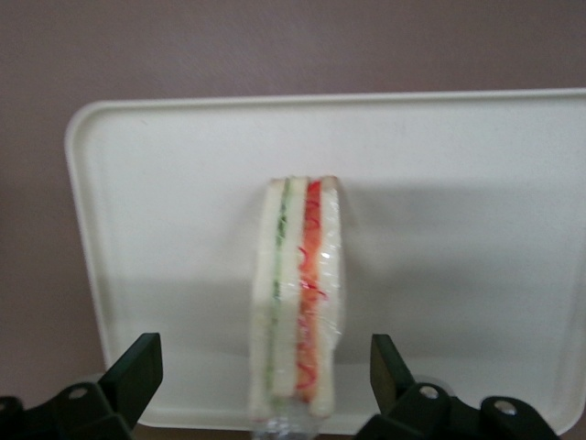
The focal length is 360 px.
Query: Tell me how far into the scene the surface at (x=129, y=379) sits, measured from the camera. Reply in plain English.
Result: Depth: 0.12 m.
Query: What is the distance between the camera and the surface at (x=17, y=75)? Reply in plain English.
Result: Roughly 0.25 m from the viewpoint.
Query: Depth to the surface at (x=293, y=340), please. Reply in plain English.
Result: 0.19 m.
